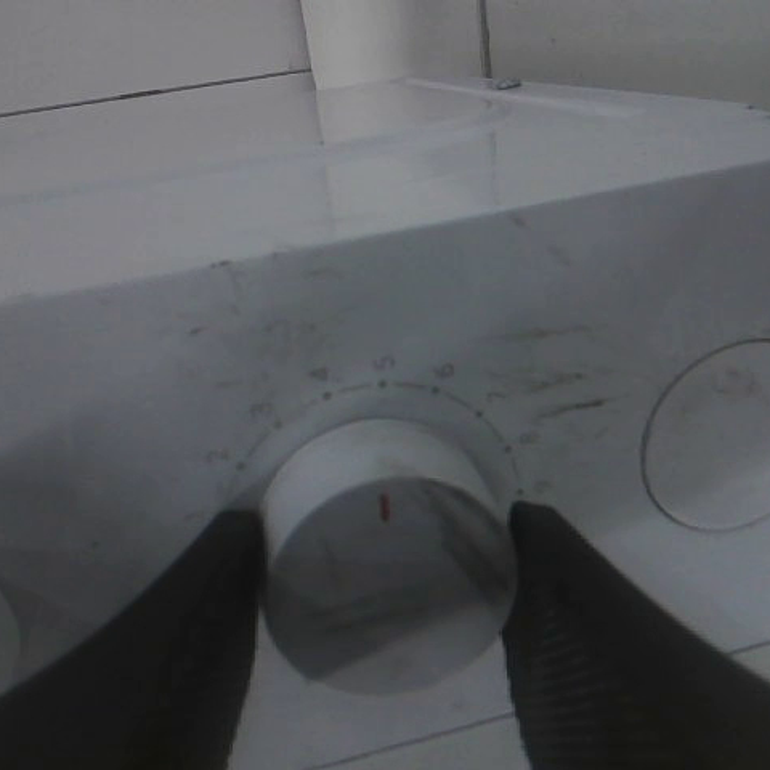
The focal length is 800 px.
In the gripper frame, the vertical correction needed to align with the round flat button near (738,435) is 1.1 cm up.
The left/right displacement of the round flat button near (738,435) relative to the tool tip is 6.1 cm to the right.
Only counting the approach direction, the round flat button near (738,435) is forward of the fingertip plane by 1.9 cm.
